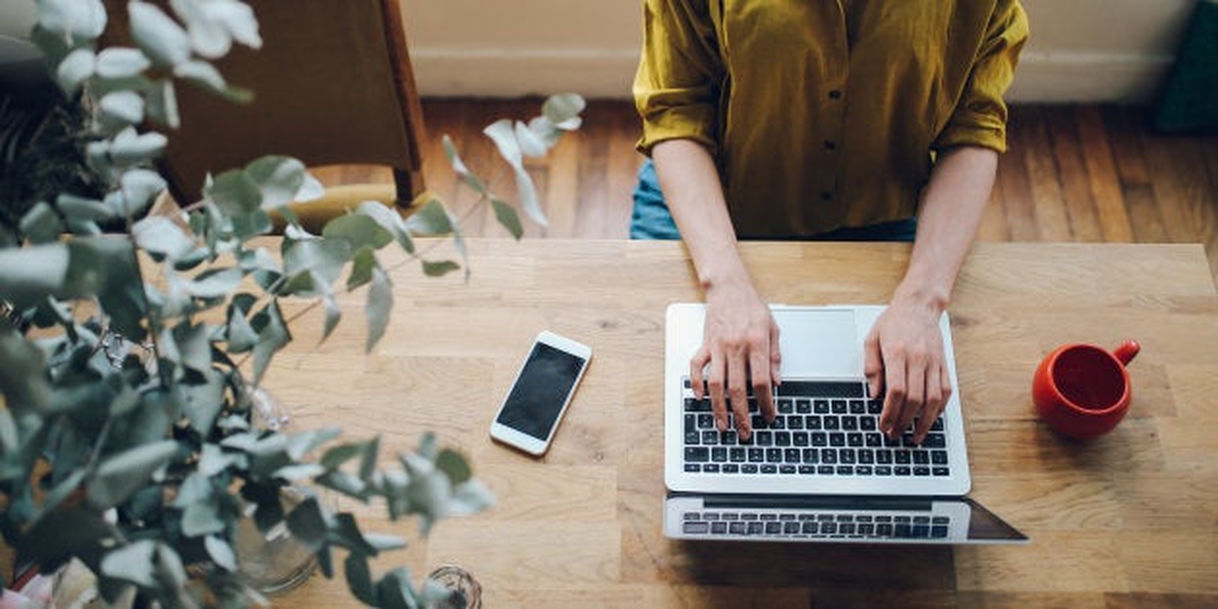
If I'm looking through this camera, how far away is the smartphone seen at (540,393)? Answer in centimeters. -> 146.9 cm
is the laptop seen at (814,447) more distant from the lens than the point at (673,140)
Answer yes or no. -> no
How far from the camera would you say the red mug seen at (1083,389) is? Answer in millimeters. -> 1457 mm
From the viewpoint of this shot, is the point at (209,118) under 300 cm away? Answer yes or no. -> yes
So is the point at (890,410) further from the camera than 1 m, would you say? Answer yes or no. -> yes
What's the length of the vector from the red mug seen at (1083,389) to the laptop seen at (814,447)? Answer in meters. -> 0.287 m
